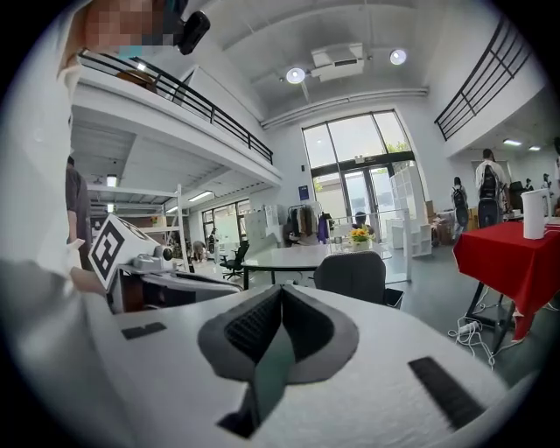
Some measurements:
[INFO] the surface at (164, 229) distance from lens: 1.28 m
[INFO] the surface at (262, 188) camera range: 4.71 m
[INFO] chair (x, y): (352, 277)
